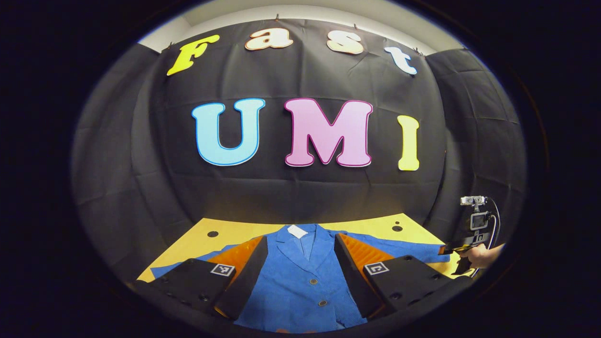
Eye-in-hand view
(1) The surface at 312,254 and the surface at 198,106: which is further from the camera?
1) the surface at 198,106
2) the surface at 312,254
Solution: 1
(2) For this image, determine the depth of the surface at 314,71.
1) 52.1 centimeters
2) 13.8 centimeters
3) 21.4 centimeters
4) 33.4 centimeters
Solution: 1
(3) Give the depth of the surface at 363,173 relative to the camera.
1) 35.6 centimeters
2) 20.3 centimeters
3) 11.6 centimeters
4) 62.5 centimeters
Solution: 4
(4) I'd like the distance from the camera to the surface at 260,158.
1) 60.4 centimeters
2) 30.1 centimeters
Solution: 1
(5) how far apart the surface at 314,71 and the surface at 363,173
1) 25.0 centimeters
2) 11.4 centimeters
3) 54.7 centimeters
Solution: 3
